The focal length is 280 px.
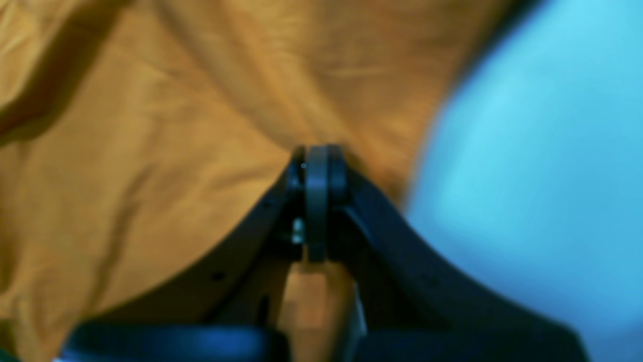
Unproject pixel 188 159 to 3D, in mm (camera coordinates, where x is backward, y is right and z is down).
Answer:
(-149, -72, -12)

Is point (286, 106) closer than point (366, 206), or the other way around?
point (366, 206)

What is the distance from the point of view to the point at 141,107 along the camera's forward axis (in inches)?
5.94

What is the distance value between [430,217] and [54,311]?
230 millimetres

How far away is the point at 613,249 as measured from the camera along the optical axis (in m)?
0.12

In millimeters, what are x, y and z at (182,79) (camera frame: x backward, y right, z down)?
(-149, -76, -55)

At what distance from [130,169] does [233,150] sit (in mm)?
61

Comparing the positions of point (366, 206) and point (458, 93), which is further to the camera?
point (458, 93)

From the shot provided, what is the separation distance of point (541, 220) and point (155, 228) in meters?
0.19

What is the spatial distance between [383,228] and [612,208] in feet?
0.38

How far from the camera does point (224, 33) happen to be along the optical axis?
0.14 metres

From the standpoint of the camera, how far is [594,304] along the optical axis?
0.394ft

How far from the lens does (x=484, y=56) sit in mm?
120

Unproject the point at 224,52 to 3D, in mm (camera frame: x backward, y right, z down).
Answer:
(-143, -51, -67)

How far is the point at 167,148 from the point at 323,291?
0.11 m

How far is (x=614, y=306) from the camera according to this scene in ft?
0.39

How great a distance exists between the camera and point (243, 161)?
5.67 inches

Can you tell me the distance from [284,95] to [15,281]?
20.7 centimetres

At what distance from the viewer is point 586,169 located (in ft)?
0.38

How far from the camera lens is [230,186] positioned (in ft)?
0.48
